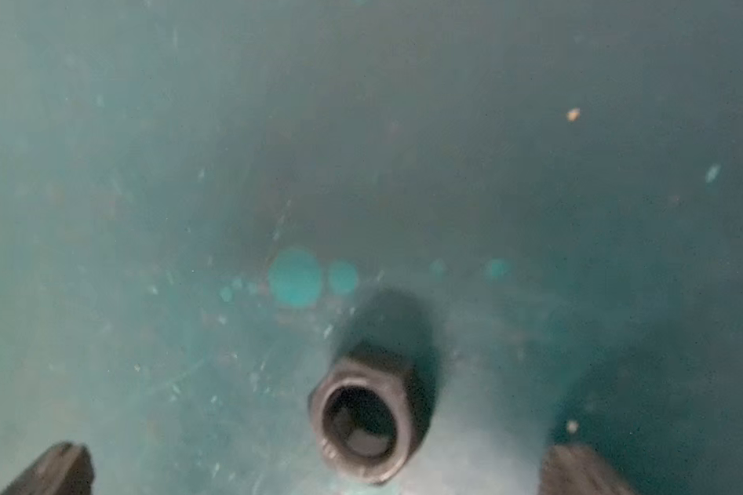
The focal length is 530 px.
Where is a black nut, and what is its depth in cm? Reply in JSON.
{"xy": [366, 405], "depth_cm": 11.1}
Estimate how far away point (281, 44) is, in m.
0.12
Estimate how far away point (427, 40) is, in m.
0.11
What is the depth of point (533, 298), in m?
0.10
